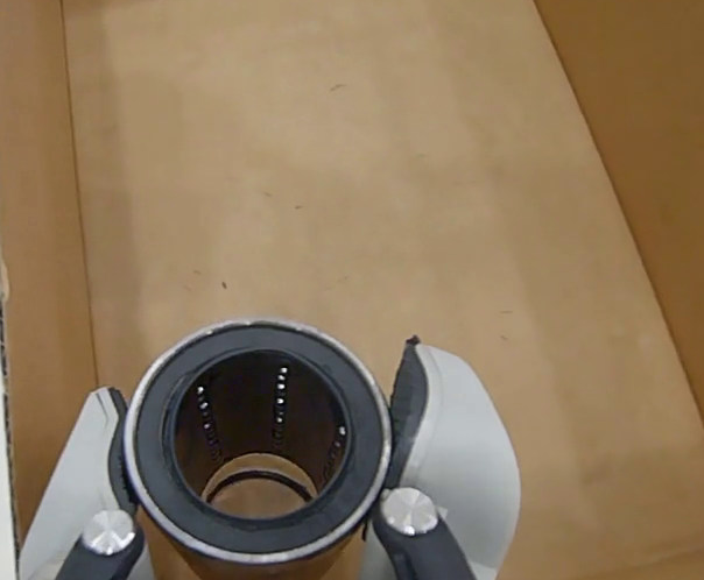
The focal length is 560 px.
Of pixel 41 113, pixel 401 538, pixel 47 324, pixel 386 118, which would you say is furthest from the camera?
pixel 386 118

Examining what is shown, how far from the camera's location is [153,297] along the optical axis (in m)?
0.196

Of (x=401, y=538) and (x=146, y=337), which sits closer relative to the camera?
(x=401, y=538)

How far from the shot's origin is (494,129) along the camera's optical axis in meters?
0.234

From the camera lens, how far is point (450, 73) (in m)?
0.244

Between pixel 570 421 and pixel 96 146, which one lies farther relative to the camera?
pixel 96 146

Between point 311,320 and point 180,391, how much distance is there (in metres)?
0.096

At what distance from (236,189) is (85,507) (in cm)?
15.0

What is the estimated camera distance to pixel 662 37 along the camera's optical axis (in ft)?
0.650

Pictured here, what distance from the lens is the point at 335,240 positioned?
21.0 centimetres

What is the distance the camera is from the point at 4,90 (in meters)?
0.158

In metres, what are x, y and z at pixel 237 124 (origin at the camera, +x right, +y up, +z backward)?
(-0.047, 0.065, -0.229)

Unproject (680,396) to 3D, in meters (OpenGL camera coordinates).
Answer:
(0.110, -0.035, -0.194)

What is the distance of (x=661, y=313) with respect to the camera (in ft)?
0.674

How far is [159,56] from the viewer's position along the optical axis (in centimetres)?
24.0

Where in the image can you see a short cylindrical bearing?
(261,468)

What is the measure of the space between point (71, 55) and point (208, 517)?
223 millimetres

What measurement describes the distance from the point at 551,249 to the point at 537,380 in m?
0.050
